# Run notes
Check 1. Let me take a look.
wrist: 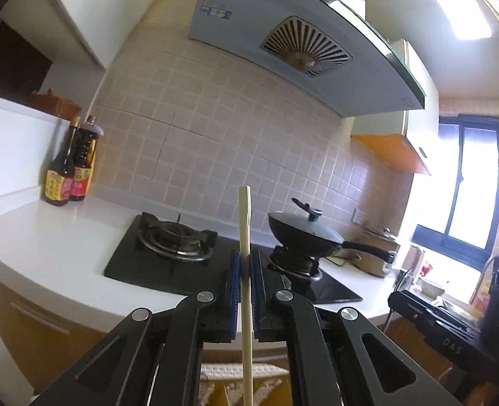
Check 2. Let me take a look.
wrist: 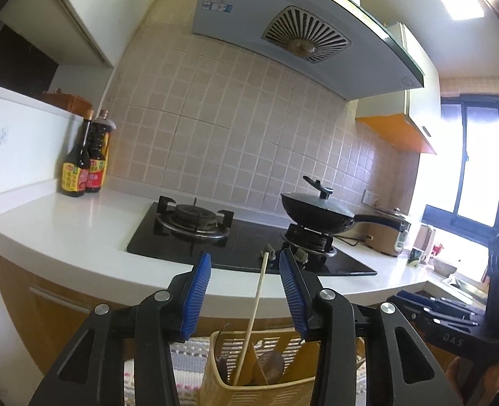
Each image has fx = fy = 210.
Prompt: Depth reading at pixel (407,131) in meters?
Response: approximately 0.861 metres

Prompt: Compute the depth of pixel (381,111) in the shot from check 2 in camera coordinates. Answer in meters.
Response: approximately 0.841 metres

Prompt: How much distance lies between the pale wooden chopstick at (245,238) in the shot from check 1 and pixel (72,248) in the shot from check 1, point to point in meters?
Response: approximately 0.403 metres

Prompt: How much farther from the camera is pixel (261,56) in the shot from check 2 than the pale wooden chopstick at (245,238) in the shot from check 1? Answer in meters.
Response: 0.665 metres

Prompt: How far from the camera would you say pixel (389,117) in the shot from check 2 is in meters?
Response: approximately 0.820 metres

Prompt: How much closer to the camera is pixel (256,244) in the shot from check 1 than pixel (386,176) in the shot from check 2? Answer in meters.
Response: 0.348 metres

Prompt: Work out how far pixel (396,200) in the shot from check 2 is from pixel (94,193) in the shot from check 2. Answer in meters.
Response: approximately 1.686 metres

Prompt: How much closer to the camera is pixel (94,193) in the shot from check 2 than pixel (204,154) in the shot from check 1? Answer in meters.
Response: 0.228 metres

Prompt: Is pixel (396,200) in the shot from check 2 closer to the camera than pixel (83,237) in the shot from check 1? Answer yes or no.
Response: no

